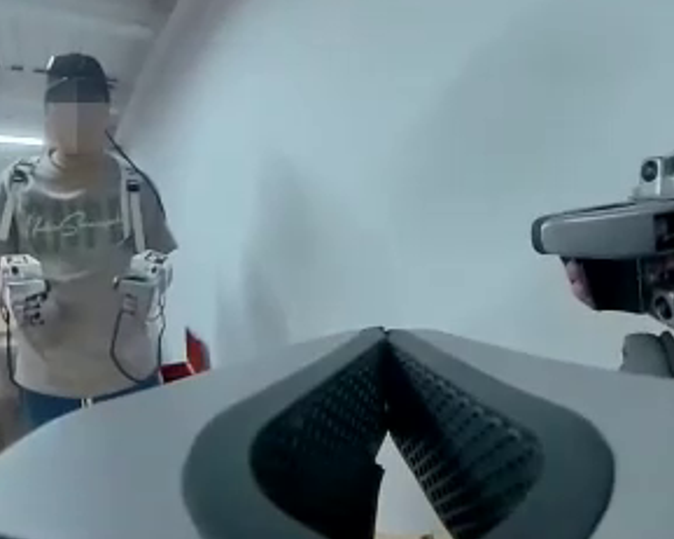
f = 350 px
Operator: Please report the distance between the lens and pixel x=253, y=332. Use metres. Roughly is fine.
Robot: Close to 1.39 metres.
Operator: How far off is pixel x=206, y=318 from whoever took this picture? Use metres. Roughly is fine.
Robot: Maybe 1.81 metres.
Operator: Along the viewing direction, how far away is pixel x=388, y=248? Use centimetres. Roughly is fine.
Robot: It's 79 centimetres away.
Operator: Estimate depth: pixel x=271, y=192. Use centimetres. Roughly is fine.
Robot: I'd estimate 117 centimetres.
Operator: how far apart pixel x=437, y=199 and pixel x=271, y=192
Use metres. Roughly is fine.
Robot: 0.66 metres or so.
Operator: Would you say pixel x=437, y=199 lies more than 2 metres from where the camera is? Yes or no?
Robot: no
